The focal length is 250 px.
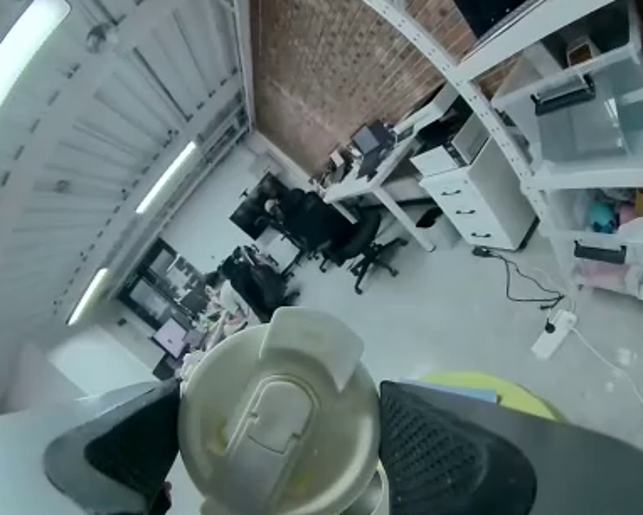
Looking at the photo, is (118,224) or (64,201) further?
(118,224)

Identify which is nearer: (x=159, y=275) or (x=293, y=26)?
(x=293, y=26)

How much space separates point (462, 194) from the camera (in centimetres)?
130.0

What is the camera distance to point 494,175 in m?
1.185

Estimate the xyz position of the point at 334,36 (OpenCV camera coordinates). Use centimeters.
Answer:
(14.8, -159.2, 151.4)

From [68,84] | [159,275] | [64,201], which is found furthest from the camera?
[159,275]

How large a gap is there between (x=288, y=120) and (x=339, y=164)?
1.037 meters

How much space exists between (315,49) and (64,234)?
10.897 ft

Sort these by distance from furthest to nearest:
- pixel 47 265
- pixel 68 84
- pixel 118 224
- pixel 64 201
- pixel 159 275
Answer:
pixel 159 275 → pixel 118 224 → pixel 47 265 → pixel 64 201 → pixel 68 84

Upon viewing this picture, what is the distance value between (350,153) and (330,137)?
32.7 centimetres

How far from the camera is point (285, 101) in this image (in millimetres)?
2902

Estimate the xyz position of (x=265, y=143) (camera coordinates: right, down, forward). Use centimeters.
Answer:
(-105.4, -223.5, 464.8)

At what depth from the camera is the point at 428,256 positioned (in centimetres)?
202.4

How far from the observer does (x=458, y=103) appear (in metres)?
1.120

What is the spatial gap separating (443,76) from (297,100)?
1.881 metres

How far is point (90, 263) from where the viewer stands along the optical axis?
2848mm

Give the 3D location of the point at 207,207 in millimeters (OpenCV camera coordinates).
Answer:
(-2166, -973, 4530)

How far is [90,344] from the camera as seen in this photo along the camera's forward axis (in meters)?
3.088

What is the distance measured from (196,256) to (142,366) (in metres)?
2.364

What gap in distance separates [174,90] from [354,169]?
2226mm

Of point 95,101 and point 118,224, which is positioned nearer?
point 95,101

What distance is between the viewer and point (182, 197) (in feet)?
13.735

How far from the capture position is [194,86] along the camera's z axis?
2.500m
